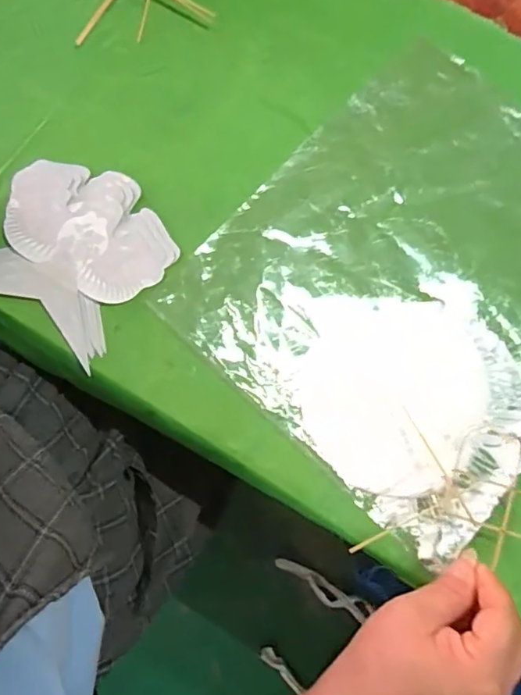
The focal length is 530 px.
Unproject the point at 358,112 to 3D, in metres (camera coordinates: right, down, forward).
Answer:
(0.075, -0.201, 0.469)

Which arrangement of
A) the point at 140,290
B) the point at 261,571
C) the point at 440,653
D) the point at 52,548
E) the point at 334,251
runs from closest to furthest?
the point at 52,548, the point at 440,653, the point at 140,290, the point at 334,251, the point at 261,571

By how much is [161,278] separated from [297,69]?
225mm

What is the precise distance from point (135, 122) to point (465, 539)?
0.409 m

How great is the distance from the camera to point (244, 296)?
41.9 cm

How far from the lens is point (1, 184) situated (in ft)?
1.299

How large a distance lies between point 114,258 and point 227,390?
13.6 centimetres

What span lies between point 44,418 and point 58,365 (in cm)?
5.2

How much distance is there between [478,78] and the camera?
49.5 centimetres

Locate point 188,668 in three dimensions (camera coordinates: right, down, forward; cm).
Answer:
(-14.3, 57.5, 97.2)

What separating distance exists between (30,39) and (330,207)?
29.3 centimetres

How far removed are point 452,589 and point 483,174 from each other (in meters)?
0.320

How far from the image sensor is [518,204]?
1.588 feet

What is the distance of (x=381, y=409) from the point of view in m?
0.426

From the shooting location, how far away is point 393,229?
17.94 inches

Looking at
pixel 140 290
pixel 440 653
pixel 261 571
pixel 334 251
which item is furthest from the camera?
pixel 261 571

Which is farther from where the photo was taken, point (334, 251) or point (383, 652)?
point (334, 251)

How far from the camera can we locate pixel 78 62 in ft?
1.401

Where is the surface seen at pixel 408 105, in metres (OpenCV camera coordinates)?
(0.117, -0.206, 0.477)

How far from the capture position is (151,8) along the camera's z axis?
1.463 feet

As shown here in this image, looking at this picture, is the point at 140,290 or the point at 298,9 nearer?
the point at 140,290

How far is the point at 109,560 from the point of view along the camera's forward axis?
42.8cm
